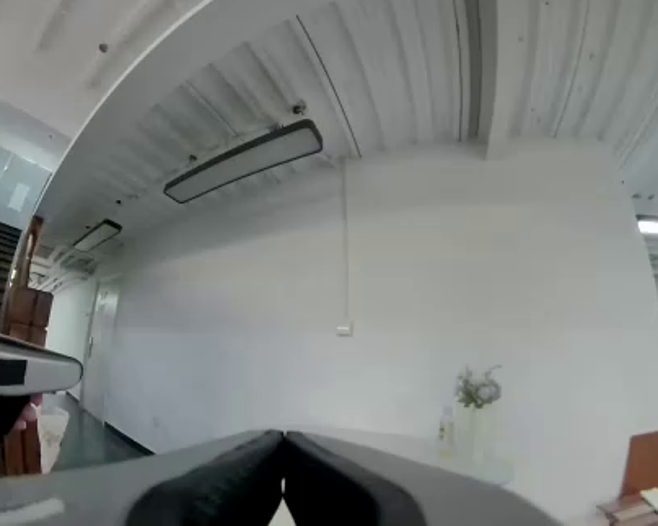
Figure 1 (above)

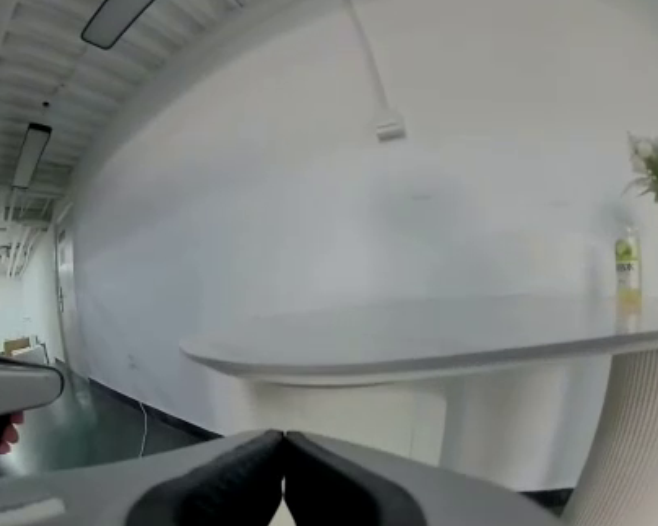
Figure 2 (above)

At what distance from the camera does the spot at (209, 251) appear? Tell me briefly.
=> Roughly 1.05 metres.
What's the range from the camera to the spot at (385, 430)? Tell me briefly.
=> That's 0.25 metres.
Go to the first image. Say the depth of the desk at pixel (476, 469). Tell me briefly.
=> Close to 0.65 metres.
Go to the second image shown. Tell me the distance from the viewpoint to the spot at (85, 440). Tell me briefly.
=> Close to 0.80 metres.
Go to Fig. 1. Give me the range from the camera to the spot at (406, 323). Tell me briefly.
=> Maybe 1.32 metres.
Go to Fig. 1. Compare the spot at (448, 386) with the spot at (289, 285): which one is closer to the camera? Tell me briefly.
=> The closer one is the spot at (448, 386).
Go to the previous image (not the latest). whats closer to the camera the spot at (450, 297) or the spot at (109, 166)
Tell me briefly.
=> The spot at (450, 297), by the look of it.
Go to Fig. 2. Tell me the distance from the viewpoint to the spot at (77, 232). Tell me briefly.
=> Roughly 1.80 metres from the viewpoint.
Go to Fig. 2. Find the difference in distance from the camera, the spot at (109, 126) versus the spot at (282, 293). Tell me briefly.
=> Something like 0.73 metres.
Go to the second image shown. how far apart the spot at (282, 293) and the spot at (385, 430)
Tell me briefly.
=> Roughly 0.70 metres in a straight line.
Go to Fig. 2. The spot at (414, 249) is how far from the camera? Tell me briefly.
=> I'd say 0.76 metres.
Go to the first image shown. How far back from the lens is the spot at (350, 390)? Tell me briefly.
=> About 1.26 metres from the camera.
